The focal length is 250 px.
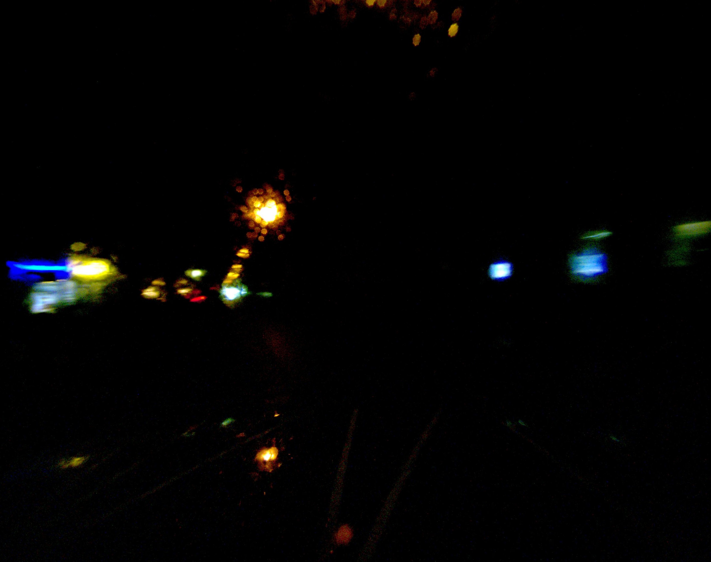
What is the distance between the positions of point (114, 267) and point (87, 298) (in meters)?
2.22

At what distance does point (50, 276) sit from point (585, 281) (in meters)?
20.0

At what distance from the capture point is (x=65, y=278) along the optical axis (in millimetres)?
9412

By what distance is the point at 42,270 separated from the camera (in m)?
9.21

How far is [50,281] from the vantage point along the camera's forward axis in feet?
30.2

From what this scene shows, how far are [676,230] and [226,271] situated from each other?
74.6 m

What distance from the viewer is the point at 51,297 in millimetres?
9369

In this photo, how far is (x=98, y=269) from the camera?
987 cm

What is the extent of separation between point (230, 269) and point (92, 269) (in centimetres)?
6885

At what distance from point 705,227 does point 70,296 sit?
22.9 meters

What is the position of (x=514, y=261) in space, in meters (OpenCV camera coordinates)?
(7.03, -0.97, 11.14)

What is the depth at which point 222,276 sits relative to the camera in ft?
216

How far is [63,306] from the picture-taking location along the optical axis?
952cm

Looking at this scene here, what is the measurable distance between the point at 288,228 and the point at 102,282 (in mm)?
40948

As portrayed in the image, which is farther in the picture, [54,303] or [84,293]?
[84,293]

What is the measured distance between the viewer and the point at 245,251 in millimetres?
47404

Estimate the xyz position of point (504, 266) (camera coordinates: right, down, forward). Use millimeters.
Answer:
(7164, -860, 12085)

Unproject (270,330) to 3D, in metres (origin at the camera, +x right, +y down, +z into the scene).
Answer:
(-3.32, 1.80, 9.55)

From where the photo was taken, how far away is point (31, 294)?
600 centimetres
